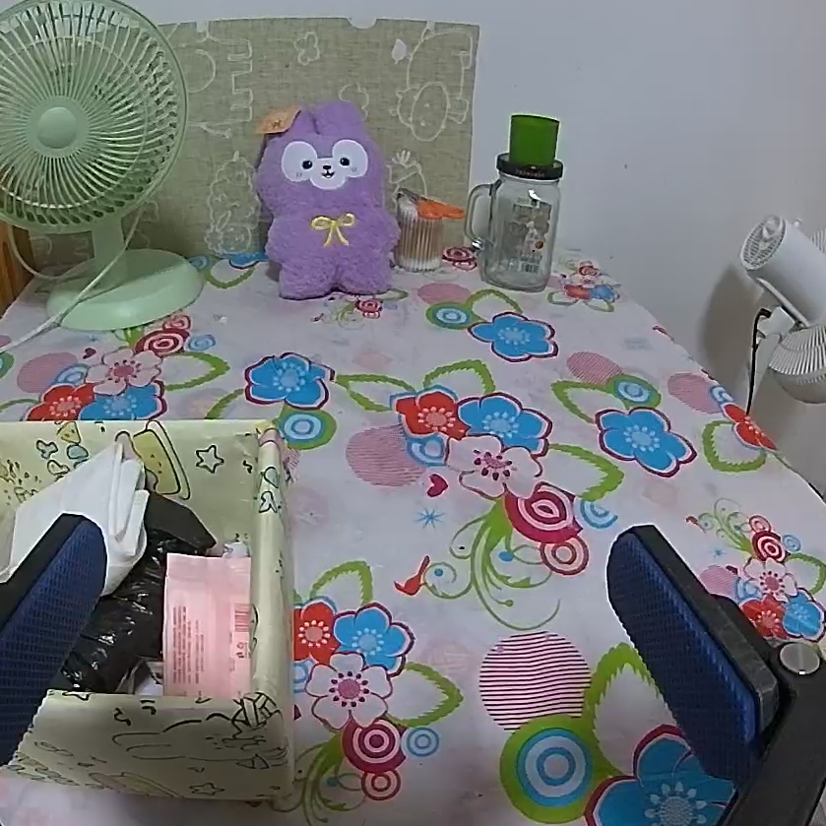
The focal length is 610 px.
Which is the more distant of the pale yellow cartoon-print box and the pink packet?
The pink packet, it's more distant.

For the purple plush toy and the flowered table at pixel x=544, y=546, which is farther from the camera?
Probably the purple plush toy.

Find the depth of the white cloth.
Around 249 millimetres.

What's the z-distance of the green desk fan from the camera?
The camera is 426 millimetres from the green desk fan.

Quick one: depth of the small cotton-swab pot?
Roughly 673 millimetres from the viewpoint.

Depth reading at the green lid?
Its depth is about 578 millimetres.

